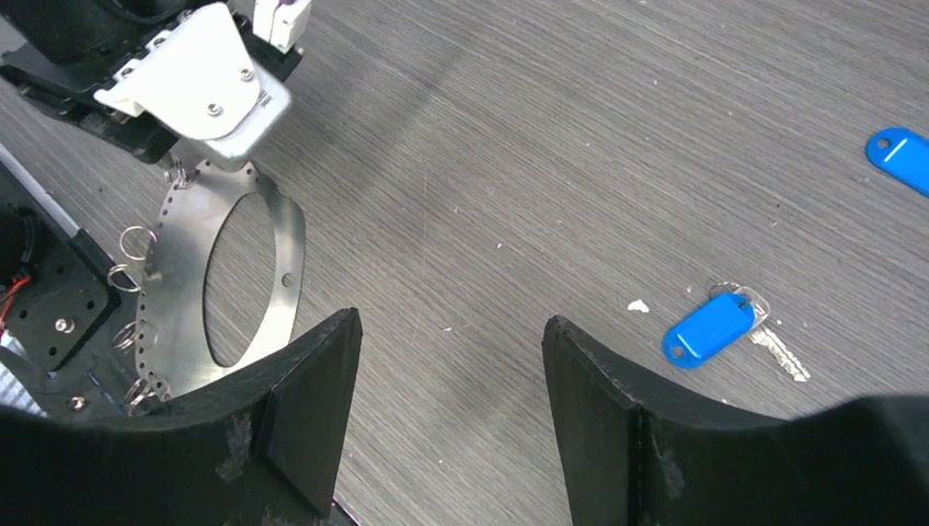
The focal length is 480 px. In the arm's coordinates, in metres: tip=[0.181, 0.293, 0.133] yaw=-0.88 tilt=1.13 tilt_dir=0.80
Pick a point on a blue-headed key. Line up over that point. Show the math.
Blue-headed key: at (718, 323)
Going straight down, the gripper lands at: (500, 352)
Gap right in the picture ≈ 0.111 m
Gap up in the picture ≈ 0.012 m
Picture right, in the arm's axes = (cos(yaw), sin(yaw)) = (cos(-0.88), sin(-0.88)) = (0.637, -0.771)
Picture up, in the arm's axes = (-sin(yaw), cos(yaw)) = (0.771, 0.637)
Move = gap right × picture right + gap up × picture up = 0.111 × (0.637, -0.771) + 0.012 × (0.771, 0.637) = (0.080, -0.078) m
New position = tip + move = (0.181, 0.293) + (0.080, -0.078) = (0.261, 0.215) m
Length of the move = √(0.080² + (-0.078)²) = 0.112 m
Lined up already (within 0.02 m)? 0.112 ≥ 0.02, so no
